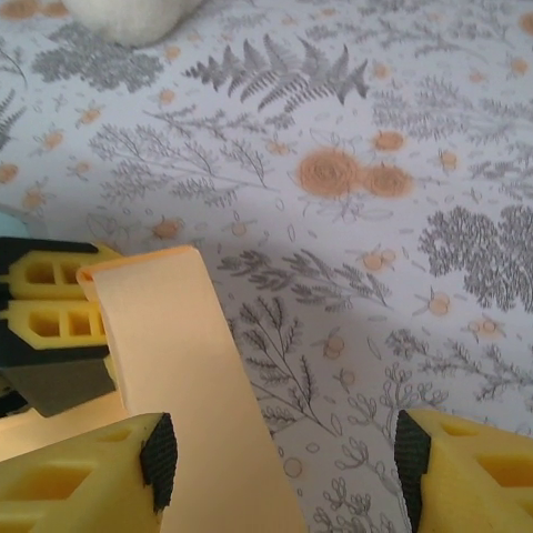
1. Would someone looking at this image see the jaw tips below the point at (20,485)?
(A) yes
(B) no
B
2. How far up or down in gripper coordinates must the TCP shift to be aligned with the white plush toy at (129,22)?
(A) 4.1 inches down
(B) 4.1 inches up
B
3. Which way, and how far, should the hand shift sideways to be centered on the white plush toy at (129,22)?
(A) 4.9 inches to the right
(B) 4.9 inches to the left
B
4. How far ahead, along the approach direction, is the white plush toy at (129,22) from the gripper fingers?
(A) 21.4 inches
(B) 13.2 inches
B
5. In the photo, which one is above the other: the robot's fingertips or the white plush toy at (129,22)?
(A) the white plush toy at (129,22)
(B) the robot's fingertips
A
